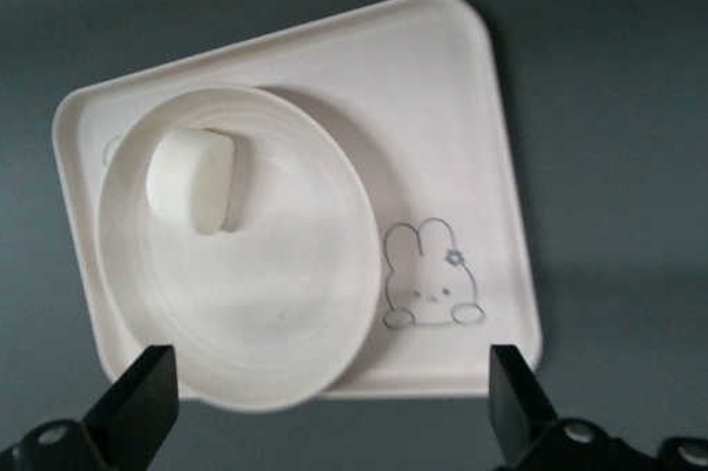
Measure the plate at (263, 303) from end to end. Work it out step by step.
Real span ≈ 19.7 cm
Endpoints: (128, 132), (353, 357)
Apparent span = √((353 − 128)² + (357 − 132)²) = 318 px
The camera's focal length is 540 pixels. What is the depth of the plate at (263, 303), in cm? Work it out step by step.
Distance = focal length × real span / apparent span = 540 × 19.7 / 318 = 33.5 cm
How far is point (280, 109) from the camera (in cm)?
31.7
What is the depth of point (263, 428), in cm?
34.8
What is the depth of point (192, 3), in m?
0.33
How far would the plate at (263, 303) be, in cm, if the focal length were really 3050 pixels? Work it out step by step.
Distance = focal length × real span / apparent span = 3050 × 19.7 / 318 = 188.9 cm
